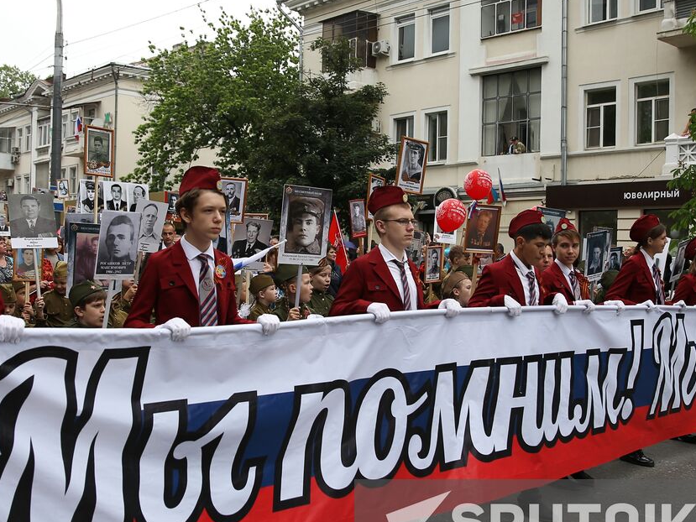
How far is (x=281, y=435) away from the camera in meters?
3.74

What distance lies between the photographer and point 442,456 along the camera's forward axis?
447 cm

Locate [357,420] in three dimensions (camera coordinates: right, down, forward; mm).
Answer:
(44, 797, 4061)

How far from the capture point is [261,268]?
11.3 metres

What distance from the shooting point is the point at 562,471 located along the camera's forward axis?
527cm

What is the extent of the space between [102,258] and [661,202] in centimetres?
1845

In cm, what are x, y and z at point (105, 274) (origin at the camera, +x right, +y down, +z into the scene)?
(-224, 12, 742)

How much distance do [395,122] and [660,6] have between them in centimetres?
995

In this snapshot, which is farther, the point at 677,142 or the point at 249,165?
the point at 249,165

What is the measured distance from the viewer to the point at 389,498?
4.23 m

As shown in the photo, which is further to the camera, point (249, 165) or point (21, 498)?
point (249, 165)

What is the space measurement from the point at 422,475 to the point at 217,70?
1100 inches

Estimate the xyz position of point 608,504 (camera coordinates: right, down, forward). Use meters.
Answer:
(1.73, 1.62, 5.49)

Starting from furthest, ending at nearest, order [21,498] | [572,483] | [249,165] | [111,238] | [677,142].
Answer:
1. [249,165]
2. [677,142]
3. [111,238]
4. [572,483]
5. [21,498]

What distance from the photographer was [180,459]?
339 centimetres

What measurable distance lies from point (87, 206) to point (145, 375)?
32.0 ft

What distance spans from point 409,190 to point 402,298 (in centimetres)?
565

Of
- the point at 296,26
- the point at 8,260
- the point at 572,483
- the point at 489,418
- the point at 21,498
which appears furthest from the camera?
the point at 296,26

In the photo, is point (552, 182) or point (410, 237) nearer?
point (410, 237)

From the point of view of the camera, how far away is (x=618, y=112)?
77.6 ft

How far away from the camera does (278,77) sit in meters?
30.8

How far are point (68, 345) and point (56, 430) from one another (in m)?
0.33

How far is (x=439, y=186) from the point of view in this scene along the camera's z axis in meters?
28.1
